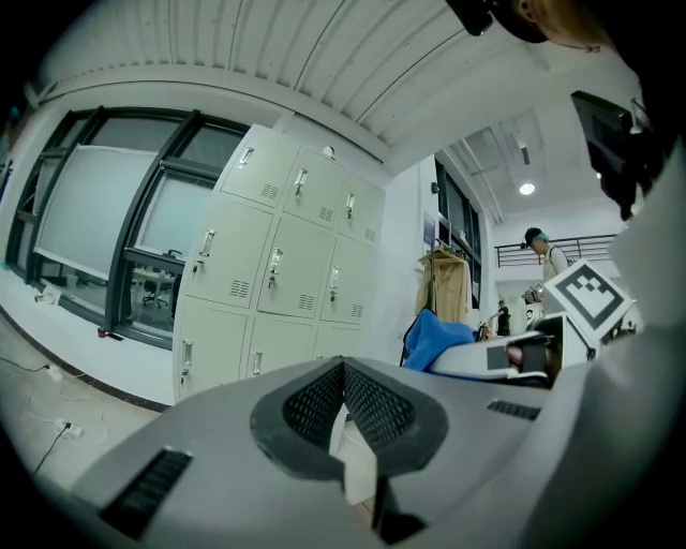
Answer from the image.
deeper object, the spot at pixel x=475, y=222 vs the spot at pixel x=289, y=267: spot at pixel x=475, y=222
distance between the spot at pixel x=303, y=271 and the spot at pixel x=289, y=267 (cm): 7
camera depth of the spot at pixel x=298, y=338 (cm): 70
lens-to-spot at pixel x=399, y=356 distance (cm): 172
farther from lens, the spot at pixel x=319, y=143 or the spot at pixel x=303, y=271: spot at pixel x=319, y=143
